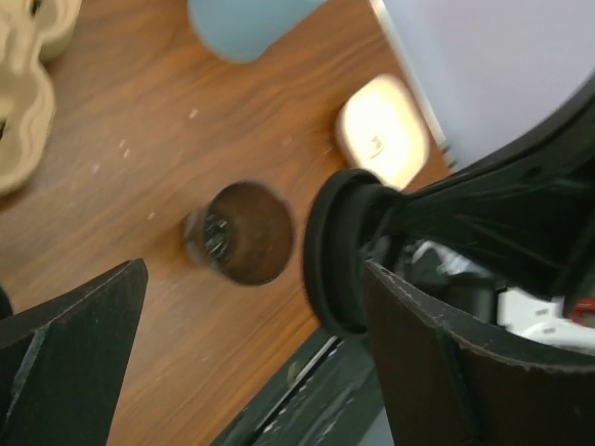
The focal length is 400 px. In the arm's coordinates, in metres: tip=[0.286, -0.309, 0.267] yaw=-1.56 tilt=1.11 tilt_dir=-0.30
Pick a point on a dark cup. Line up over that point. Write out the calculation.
Dark cup: pixel (241, 235)
Where the gripper would land: (114, 272)
Offset right in the image ≈ 0.121 m
Offset up in the image ≈ 0.039 m
Image right, in the arm's axes = (cos(yaw), sin(yaw)) = (cos(-1.56), sin(-1.56)) = (0.011, -1.000)
Image up, in the arm's axes = (-sin(yaw), cos(yaw)) = (1.000, 0.011)
Move = offset right * image right + offset up * image up = 0.121 * (0.011, -1.000) + 0.039 * (1.000, 0.011) = (0.040, -0.121) m
New position = tip + move = (0.286, -0.309) + (0.040, -0.121) = (0.326, -0.430) m
Length of the move = sqrt(0.040^2 + (-0.121)^2) = 0.127 m
Already lined up (within 0.02 m)? 0.127 >= 0.02, so no
